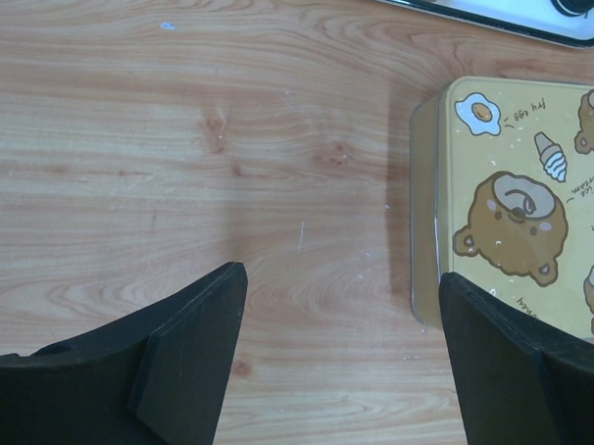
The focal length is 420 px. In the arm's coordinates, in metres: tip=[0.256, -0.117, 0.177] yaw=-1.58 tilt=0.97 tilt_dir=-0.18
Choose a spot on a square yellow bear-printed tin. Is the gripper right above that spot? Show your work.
Square yellow bear-printed tin: at (541, 213)
Going straight down, the gripper lands at: (286, 266)
Gap right in the picture ≈ 0.168 m
Gap up in the picture ≈ 0.040 m
Picture right, in the arm's axes = (cos(yaw), sin(yaw)) = (cos(-1.58), sin(-1.58)) = (-0.009, -1.000)
Picture up, in the arm's axes = (-sin(yaw), cos(yaw)) = (1.000, -0.009)
Move = gap right × picture right + gap up × picture up = 0.168 × (-0.009, -1.000) + 0.040 × (1.000, -0.009) = (0.038, -0.168) m
New position = tip + move = (0.256, -0.117) + (0.038, -0.168) = (0.294, -0.285) m
Distance to move = √(0.038² + (-0.168)²) = 0.172 m
Lined up (within 0.02 m)? 0.172 ≥ 0.02, so no
